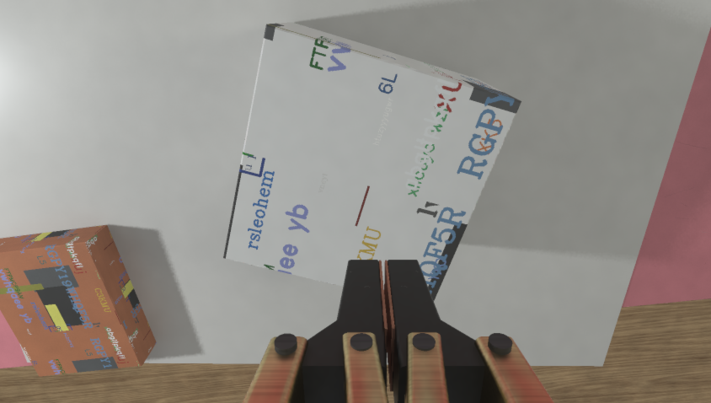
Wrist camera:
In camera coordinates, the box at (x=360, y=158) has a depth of 21.1 centimeters.
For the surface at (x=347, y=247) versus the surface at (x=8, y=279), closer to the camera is the surface at (x=347, y=247).
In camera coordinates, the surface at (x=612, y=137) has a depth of 29.3 centimeters.
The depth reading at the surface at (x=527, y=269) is 33.6 centimeters.
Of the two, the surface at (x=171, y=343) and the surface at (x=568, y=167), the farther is the surface at (x=171, y=343).
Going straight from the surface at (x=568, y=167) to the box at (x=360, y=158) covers 17.6 centimeters.
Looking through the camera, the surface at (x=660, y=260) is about 33.4 centimeters away.
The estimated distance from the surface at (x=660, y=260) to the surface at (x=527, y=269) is 10.5 centimeters.
